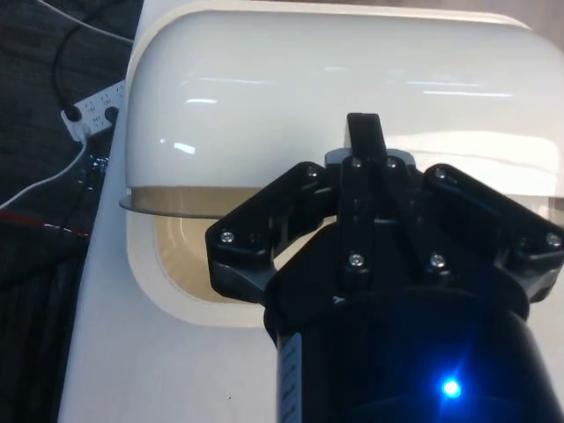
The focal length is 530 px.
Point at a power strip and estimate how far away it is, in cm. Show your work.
Position in the image: (92, 107)
Edges: (91, 96), (107, 128)
Size in pixels = √((107 − 91)² + (128 − 96)²) = 36 px
Actual size ≈ 8.6 cm
Depth = focal length × actual size ÷ size in pixels = 530 × 8.6 ÷ 36 = 126.6 cm
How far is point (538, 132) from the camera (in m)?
0.321
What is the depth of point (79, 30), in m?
1.334
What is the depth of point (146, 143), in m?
0.316
